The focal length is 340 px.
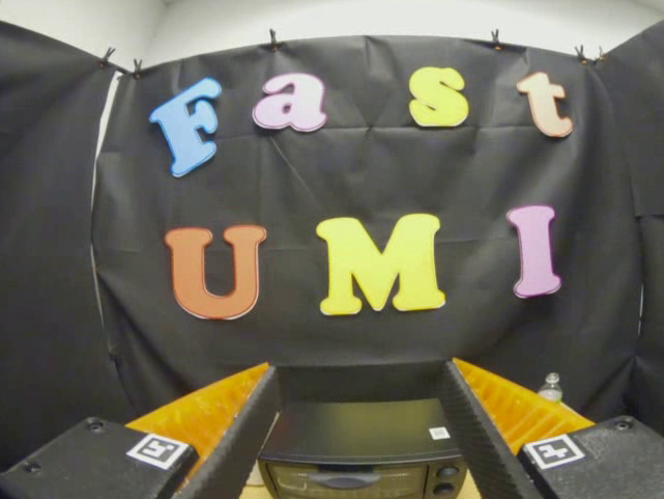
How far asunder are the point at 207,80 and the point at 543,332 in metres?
1.477

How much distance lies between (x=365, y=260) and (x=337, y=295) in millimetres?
132

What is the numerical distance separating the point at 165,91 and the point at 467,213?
117.2 cm

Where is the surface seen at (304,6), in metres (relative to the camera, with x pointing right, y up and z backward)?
(-0.166, 1.273, -1.171)

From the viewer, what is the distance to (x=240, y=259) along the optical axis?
94.6 centimetres

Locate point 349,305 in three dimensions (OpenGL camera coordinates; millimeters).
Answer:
(46, -174, -909)

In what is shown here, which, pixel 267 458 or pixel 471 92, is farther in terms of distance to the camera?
pixel 471 92

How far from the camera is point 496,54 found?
39.90 inches

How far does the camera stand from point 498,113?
96.4 centimetres

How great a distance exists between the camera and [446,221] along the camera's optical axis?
36.69 inches

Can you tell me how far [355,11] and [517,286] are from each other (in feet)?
4.655

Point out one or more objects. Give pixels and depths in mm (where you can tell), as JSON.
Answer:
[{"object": "small clear bottle", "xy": [549, 388]}, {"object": "oven", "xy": [362, 475], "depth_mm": 405}]

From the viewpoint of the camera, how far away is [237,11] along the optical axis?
1.215 m

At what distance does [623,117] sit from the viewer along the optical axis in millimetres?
832

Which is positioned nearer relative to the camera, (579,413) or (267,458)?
(267,458)

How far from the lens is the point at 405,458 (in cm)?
42.2

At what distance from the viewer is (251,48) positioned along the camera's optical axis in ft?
3.422

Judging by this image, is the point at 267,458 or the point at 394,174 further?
the point at 394,174
